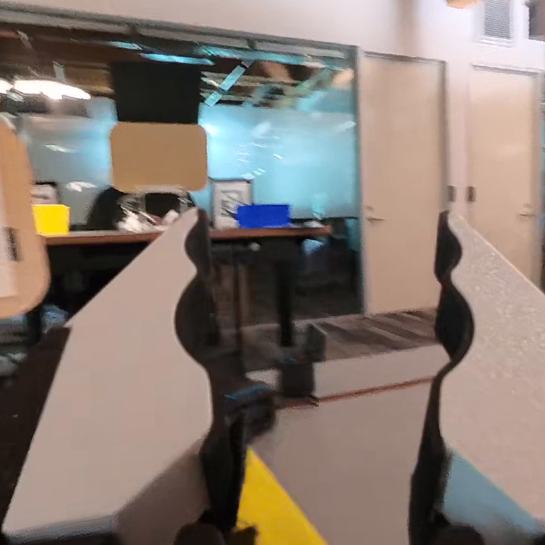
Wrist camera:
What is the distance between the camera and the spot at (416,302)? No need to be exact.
4.8 m
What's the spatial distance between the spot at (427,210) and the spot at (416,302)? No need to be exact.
0.9 m
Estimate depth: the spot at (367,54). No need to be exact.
4.4 m
